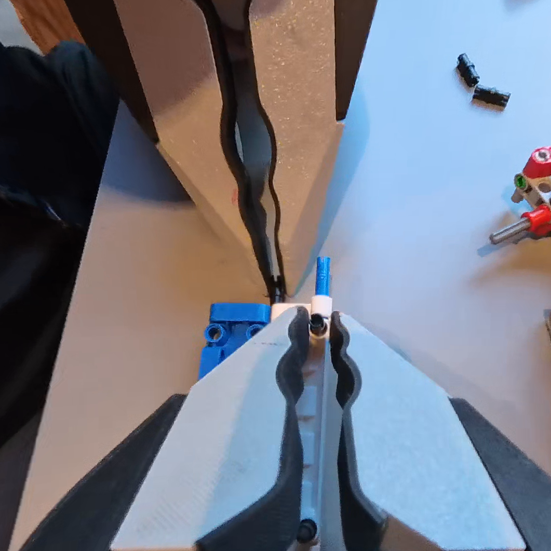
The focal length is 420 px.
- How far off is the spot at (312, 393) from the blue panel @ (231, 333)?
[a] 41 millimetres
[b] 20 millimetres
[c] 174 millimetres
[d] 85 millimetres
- [a]
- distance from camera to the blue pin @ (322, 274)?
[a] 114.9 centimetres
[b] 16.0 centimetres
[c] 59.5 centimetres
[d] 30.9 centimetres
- [b]
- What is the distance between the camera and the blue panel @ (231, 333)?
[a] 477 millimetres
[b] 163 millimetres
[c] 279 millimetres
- [b]
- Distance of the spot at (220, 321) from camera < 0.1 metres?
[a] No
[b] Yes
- [a]
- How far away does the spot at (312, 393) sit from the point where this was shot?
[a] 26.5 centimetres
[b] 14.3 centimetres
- [b]
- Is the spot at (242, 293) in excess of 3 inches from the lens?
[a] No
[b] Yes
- [b]
